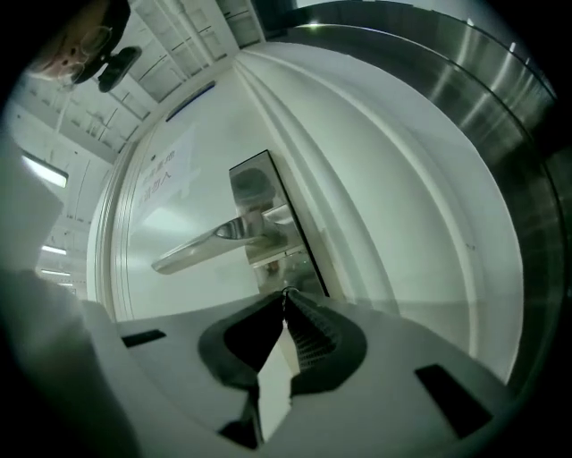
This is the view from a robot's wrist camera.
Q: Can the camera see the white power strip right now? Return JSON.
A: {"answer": false}
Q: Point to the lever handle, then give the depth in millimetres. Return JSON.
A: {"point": [201, 250], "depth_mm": 104}
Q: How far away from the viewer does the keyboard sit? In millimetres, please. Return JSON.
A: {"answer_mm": null}
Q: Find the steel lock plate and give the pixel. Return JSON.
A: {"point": [280, 224]}
